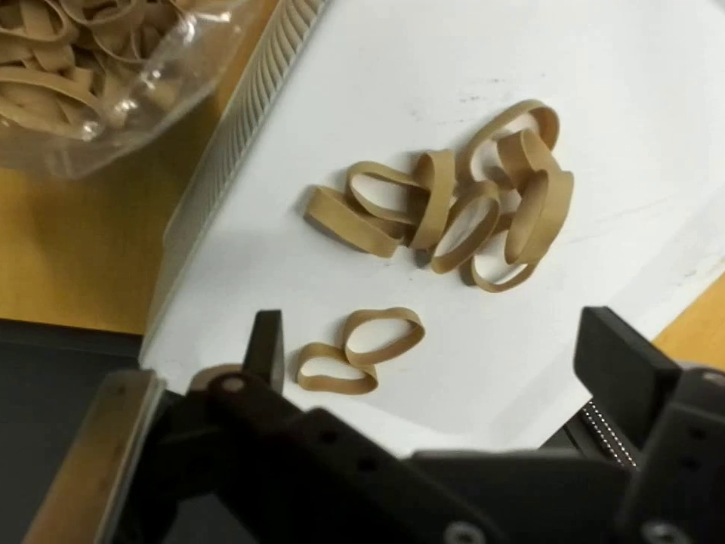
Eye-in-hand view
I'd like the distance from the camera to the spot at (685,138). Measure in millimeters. 298mm or so.
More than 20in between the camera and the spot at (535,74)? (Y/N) N.
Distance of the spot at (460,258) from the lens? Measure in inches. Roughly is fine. Around 12in.
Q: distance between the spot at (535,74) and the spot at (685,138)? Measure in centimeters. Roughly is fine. Approximately 10cm.
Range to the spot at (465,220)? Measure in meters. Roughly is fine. 0.29m, roughly.
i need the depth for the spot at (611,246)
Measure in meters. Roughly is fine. 0.33m or so.
